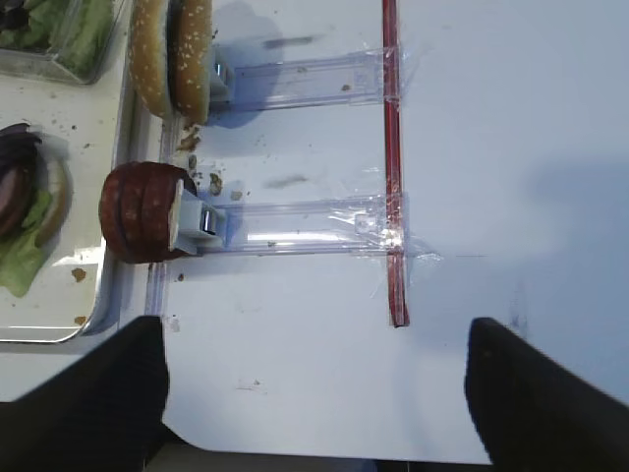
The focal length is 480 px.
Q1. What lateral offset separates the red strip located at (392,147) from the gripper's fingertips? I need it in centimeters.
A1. 5.3 centimeters to the right

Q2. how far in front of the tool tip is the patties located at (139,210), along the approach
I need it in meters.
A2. 0.173 meters

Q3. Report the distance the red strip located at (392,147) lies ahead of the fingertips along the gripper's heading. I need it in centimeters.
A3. 22.6 centimeters

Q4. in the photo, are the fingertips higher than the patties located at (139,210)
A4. no

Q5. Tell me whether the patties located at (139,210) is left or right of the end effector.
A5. left

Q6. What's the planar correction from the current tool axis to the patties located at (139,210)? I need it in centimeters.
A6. 10.6 centimeters to the left, then 2.6 centimeters down

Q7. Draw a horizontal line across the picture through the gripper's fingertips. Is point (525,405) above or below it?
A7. below

